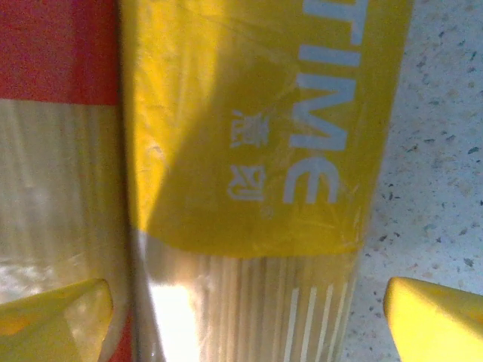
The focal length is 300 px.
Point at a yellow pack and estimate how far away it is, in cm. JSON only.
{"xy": [259, 101], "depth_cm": 6.7}
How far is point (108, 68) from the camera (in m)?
0.083
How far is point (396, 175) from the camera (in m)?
0.105
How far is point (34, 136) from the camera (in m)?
0.080
